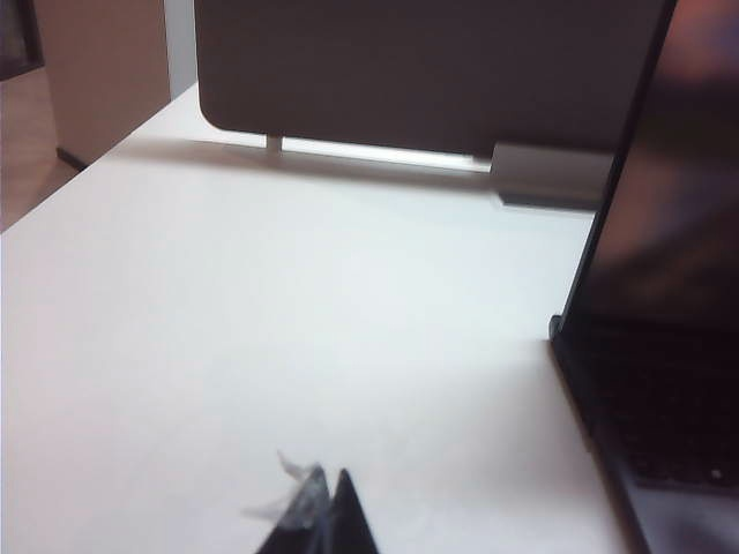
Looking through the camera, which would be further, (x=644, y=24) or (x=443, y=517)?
(x=644, y=24)

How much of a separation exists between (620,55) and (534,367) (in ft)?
1.71

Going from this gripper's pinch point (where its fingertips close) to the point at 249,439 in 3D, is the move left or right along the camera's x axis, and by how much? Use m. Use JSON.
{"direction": "left", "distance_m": 0.066}

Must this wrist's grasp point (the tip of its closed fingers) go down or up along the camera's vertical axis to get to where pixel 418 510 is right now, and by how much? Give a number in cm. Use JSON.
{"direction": "down", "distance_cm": 8.4}

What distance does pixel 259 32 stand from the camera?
70.2 cm

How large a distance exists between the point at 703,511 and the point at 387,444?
0.557ft

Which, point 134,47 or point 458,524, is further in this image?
point 134,47

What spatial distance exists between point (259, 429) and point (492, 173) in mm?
584

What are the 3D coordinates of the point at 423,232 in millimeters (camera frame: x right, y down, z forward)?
(49, -52, 589)

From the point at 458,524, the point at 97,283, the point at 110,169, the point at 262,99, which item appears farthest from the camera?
the point at 262,99

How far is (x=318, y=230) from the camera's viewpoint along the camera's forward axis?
22.07 inches

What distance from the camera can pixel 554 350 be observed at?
40.9cm

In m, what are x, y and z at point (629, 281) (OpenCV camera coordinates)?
(0.182, 0.002, 0.382)

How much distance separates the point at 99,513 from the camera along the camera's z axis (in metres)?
0.26

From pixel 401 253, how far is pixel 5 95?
4.00 meters

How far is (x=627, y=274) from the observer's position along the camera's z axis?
38.0 cm

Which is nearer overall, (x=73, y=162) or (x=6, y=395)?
(x=6, y=395)

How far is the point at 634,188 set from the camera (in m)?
0.35

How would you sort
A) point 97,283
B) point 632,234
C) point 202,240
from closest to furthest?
point 632,234 < point 97,283 < point 202,240

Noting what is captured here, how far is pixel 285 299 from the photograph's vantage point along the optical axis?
437 millimetres

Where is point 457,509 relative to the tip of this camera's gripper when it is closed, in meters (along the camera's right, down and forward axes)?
(0.051, 0.085, 0.185)

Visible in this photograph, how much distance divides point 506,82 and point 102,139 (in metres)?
2.36

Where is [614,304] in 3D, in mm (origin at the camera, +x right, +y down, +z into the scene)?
(175, 19, 392)

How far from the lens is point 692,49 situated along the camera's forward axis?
0.31 m

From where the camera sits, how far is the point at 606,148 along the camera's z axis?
0.77 m

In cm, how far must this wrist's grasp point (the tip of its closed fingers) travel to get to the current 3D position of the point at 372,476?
21.0

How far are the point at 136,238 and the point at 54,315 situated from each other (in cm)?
13.2
